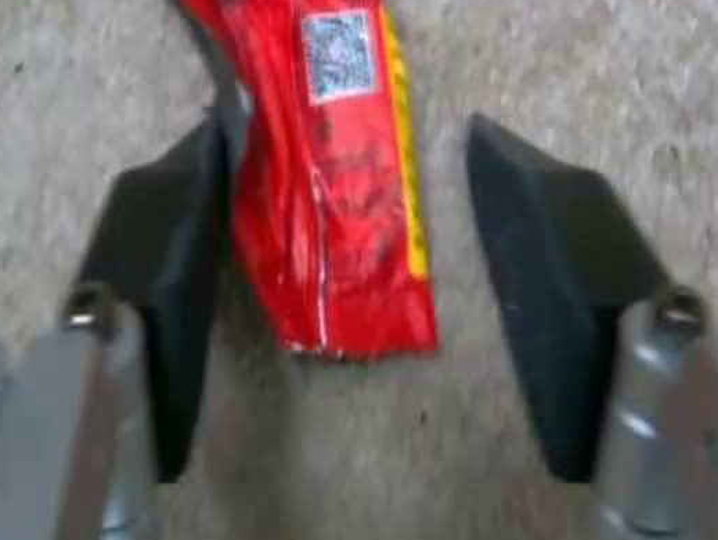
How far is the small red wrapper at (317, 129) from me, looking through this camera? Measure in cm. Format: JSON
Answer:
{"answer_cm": 13.6}
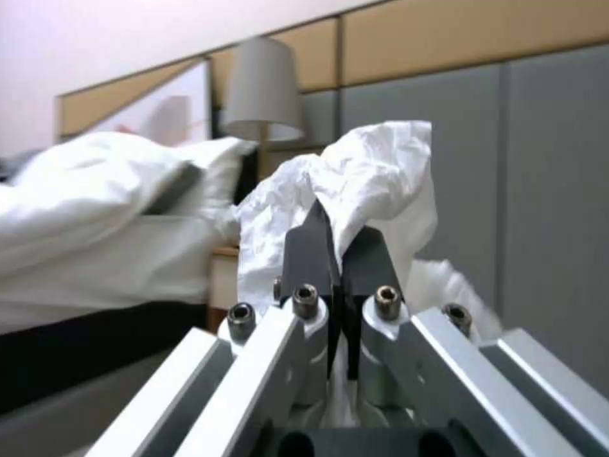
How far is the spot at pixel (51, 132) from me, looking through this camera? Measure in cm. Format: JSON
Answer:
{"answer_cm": 215.7}
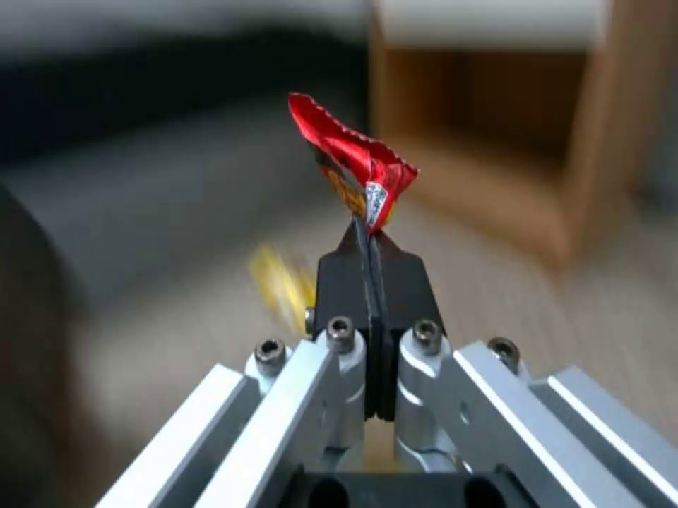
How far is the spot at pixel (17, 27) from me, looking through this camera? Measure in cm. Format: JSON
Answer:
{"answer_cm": 38.1}
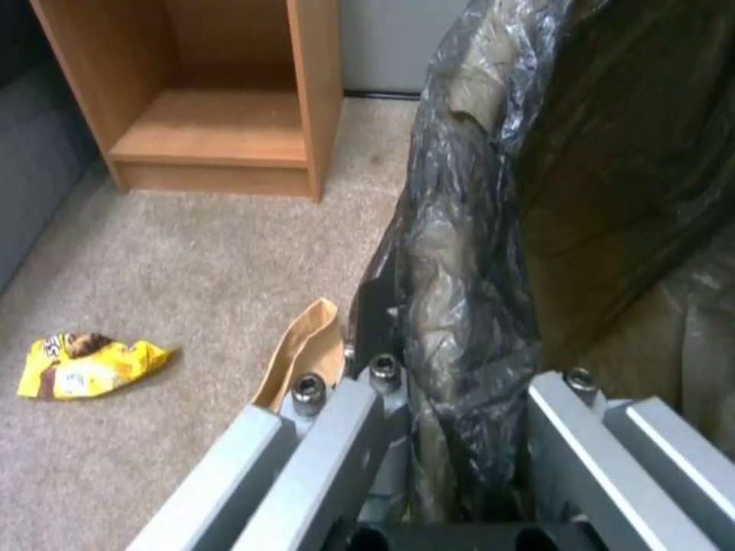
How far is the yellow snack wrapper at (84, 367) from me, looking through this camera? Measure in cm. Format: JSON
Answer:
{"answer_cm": 47.1}
